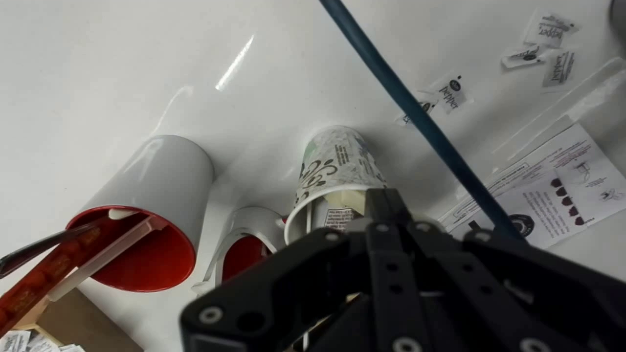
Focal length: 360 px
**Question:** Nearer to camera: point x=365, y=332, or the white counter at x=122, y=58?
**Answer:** point x=365, y=332

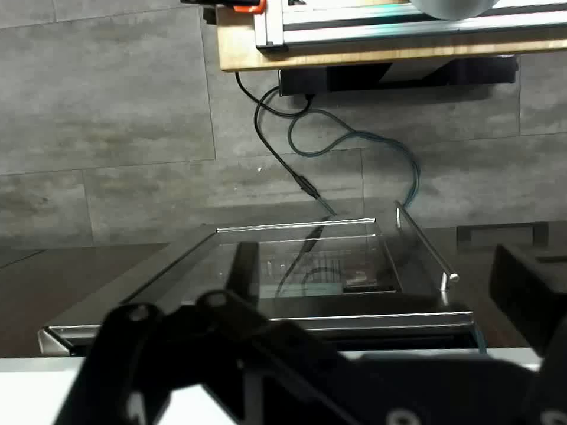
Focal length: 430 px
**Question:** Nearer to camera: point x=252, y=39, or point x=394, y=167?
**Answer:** point x=252, y=39

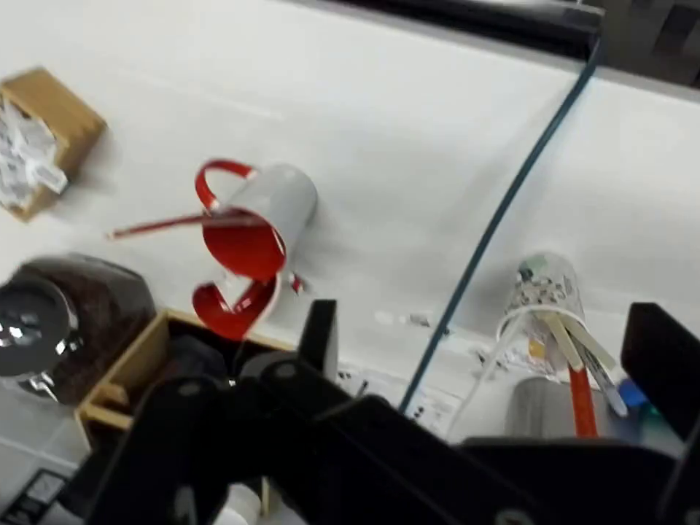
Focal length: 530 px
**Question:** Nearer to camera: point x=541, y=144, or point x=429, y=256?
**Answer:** point x=541, y=144

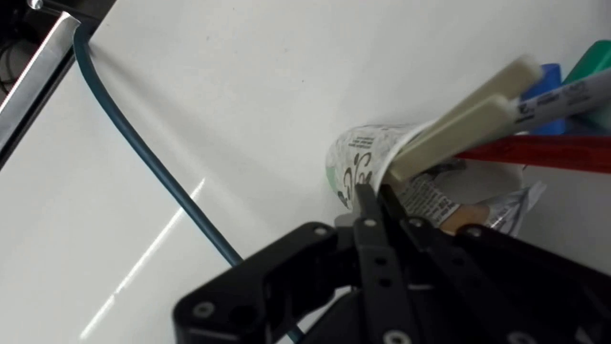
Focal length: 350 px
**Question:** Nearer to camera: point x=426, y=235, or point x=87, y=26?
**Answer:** point x=426, y=235

